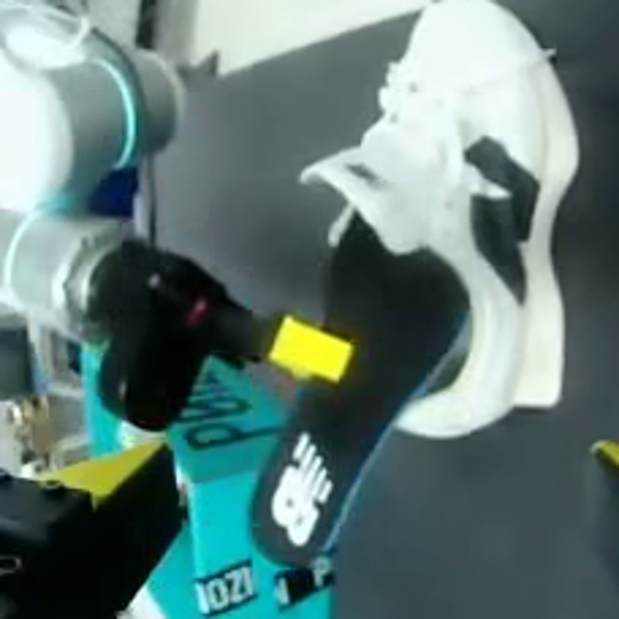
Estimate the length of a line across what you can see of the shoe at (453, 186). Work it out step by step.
Actual span: about 24.8 cm
Opposite edges: (402, 57), (539, 405)
Span in the image = sqrt((539 - 402)^2 + (405 - 57)^2) = 374 px
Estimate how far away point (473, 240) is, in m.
0.325
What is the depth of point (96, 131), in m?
0.373
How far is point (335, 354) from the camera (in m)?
0.315
